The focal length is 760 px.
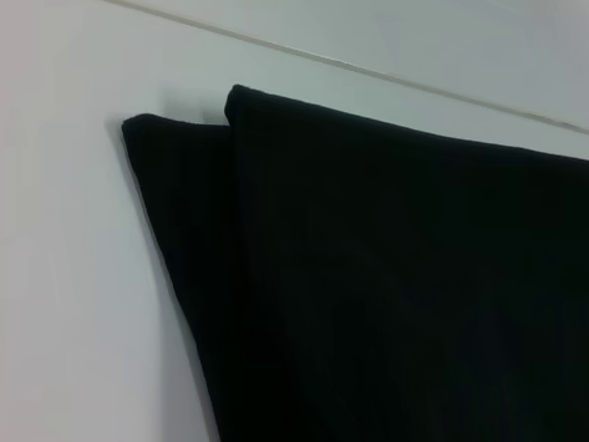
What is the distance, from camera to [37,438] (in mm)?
198

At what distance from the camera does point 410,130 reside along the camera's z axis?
37.4 centimetres

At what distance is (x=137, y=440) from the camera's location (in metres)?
0.212

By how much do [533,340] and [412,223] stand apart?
0.237 feet

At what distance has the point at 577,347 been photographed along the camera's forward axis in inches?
13.58

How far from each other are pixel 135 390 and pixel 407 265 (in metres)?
0.135

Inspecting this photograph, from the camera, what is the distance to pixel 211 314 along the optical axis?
0.817ft

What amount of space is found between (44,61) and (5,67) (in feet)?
0.053

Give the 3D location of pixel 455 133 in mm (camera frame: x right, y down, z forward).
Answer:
(85, -46, 405)

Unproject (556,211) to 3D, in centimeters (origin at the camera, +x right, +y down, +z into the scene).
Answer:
(13.4, -0.5, 39.5)

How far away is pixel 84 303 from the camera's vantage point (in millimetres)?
229

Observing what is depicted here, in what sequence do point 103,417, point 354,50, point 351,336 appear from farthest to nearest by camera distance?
point 354,50 > point 351,336 > point 103,417

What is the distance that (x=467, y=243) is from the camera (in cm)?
34.7

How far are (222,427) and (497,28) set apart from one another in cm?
38.3

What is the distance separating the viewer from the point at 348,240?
0.978ft

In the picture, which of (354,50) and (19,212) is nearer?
(19,212)

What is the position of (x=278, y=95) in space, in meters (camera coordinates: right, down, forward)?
(-0.007, -0.056, 0.334)

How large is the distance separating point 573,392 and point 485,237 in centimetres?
7.7

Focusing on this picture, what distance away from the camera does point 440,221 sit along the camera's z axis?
0.345 meters

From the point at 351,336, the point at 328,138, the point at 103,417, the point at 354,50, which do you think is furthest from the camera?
the point at 354,50

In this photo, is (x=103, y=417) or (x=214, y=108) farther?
(x=214, y=108)

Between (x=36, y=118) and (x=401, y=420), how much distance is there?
16.3 cm

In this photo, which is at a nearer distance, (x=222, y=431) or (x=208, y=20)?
(x=222, y=431)
